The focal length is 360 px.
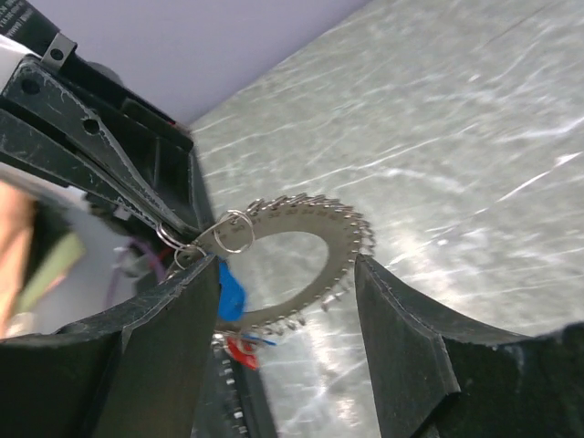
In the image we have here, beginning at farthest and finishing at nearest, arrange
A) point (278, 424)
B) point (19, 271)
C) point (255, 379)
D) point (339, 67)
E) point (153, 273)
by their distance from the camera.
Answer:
point (19, 271) > point (339, 67) > point (153, 273) > point (255, 379) > point (278, 424)

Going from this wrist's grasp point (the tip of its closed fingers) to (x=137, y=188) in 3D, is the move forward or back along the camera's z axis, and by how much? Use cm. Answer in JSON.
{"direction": "forward", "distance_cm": 3.9}

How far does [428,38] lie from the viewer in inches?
22.83

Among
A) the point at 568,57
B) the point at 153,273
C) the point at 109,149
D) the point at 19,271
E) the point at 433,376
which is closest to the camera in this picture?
the point at 433,376

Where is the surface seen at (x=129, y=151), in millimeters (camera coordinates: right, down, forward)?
(-104, -40, 218)

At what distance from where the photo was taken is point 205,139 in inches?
27.78

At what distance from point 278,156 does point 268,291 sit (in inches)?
9.08

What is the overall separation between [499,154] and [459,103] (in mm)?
104

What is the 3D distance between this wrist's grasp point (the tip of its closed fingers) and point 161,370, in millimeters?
71

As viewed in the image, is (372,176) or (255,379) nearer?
(255,379)

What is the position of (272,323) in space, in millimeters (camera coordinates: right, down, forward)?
(-19, 77, 259)

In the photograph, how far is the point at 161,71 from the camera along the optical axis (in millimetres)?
689

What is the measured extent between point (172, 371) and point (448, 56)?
0.594 meters

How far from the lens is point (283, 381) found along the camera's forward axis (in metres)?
0.398

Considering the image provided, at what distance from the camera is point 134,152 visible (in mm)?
221

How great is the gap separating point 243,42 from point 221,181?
0.299 meters

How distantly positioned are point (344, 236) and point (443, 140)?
311mm

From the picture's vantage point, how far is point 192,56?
0.690 m

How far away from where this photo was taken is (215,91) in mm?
757

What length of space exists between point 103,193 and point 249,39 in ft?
2.024

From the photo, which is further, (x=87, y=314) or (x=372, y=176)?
(x=87, y=314)

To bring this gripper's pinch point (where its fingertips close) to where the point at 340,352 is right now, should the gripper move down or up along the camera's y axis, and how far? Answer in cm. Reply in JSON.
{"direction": "down", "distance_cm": 12.9}

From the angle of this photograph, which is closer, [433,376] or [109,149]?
[433,376]

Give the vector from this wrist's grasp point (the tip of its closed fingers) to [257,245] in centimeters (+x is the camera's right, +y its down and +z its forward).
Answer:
(-5.3, 2.1, 36.4)

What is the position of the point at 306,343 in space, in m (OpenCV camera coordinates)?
(0.008, 0.145, 0.410)

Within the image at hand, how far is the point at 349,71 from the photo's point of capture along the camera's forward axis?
2.042 ft

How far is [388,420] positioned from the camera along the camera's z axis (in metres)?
0.094
